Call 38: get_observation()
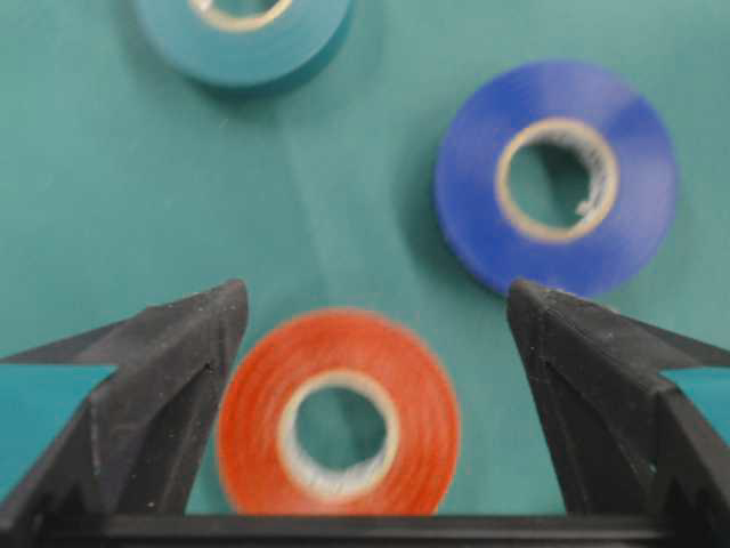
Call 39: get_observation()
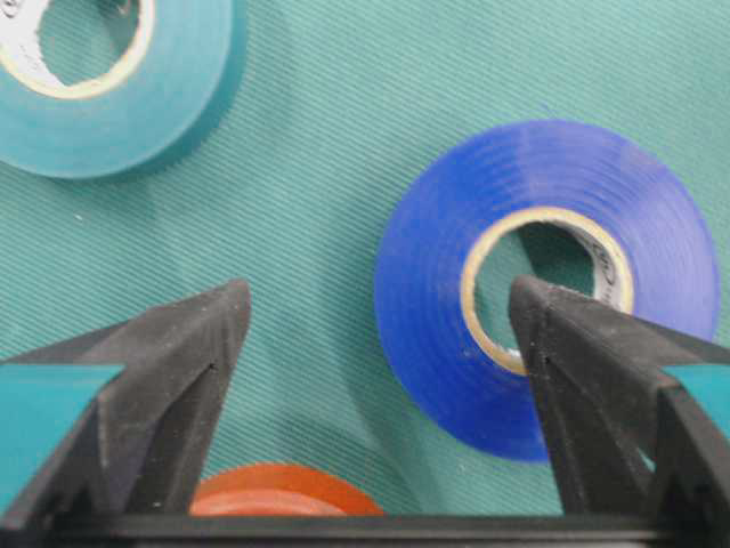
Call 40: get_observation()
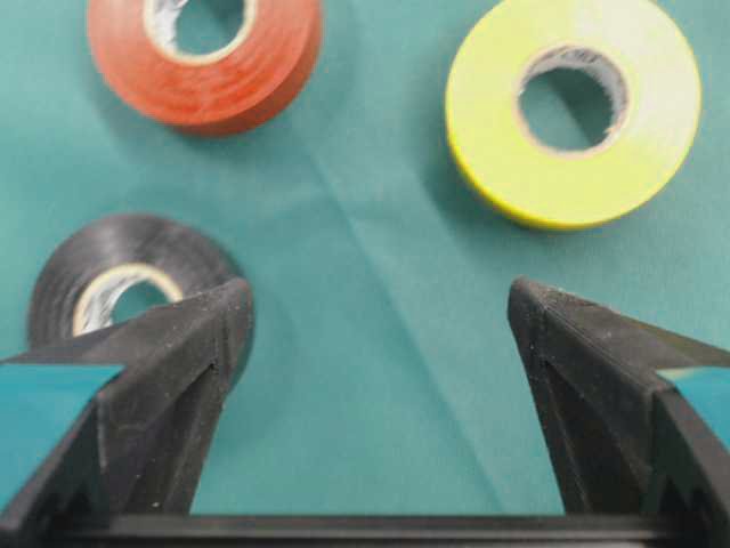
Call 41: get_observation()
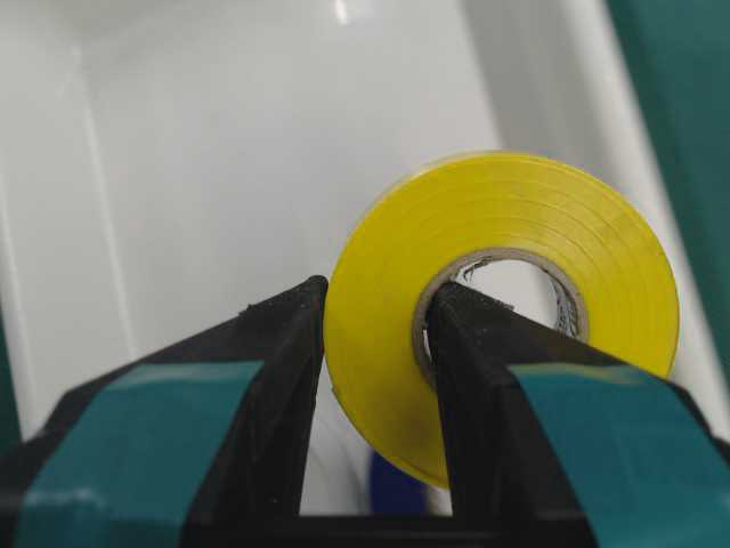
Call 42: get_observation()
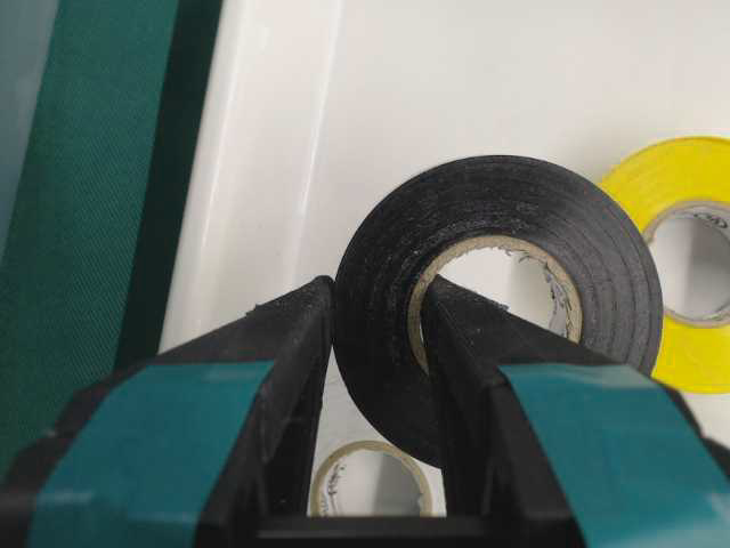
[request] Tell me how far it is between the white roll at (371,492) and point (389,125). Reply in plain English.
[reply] The vector from the white roll at (371,492) to point (389,125) has a length of 12.0 centimetres.
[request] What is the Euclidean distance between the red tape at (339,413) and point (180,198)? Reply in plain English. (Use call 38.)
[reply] The estimated distance from point (180,198) to the red tape at (339,413) is 9.0 centimetres.
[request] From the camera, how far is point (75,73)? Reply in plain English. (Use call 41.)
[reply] The depth at point (75,73) is 30.0 centimetres.
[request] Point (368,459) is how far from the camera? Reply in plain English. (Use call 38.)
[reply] Seen from the camera, point (368,459) lies at a depth of 23.8 centimetres.
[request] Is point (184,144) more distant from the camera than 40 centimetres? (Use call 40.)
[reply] no
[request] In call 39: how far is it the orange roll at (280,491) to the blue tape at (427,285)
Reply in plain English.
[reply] Between the orange roll at (280,491) and the blue tape at (427,285), the distance is 5.6 centimetres.
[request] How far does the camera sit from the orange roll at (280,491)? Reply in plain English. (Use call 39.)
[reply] Looking through the camera, the orange roll at (280,491) is about 16.1 centimetres away.
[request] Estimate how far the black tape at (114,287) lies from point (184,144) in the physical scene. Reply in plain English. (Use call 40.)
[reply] Taking depth into account, point (184,144) and the black tape at (114,287) are 5.4 centimetres apart.
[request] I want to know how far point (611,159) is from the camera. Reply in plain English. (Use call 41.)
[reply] In camera coordinates, point (611,159) has a depth of 19.2 centimetres.
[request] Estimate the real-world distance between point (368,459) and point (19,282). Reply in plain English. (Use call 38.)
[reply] The vector from point (368,459) to point (19,282) has a length of 13.2 centimetres.
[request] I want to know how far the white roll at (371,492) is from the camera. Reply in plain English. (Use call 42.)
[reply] The estimated depth of the white roll at (371,492) from the camera is 23.1 centimetres.
